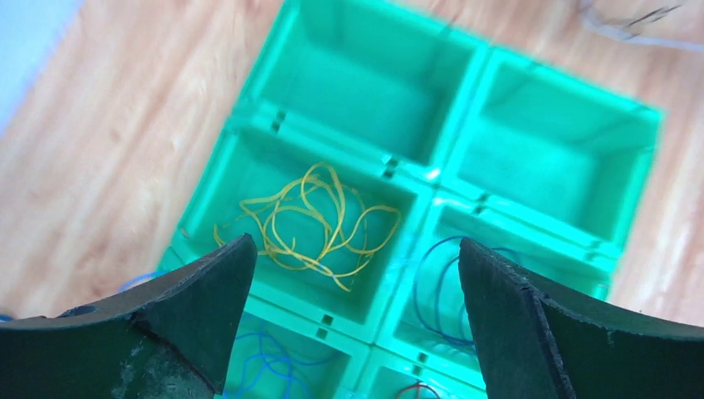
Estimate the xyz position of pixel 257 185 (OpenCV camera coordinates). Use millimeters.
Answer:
(-93, -16, 331)

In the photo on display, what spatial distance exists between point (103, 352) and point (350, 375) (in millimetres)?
209

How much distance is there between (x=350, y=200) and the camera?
33.2 cm

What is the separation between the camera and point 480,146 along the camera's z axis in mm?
343

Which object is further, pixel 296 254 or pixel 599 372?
pixel 296 254

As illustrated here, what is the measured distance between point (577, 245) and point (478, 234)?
2.97 inches

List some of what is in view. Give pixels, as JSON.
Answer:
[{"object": "blue cable", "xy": [437, 290]}, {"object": "yellow cable", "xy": [307, 220]}]

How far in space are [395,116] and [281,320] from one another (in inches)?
8.25

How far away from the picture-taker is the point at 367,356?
0.808 feet

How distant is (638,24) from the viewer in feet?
1.19

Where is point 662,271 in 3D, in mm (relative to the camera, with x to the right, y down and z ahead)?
(290, 65, 338)

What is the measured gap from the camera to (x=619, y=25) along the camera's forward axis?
36.1 centimetres

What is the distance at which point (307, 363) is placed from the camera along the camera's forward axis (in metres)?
0.32

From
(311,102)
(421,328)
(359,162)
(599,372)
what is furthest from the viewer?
(311,102)

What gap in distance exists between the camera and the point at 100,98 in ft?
1.11

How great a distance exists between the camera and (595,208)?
332 millimetres

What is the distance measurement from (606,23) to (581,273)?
26.0 centimetres

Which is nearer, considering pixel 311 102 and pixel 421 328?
pixel 421 328
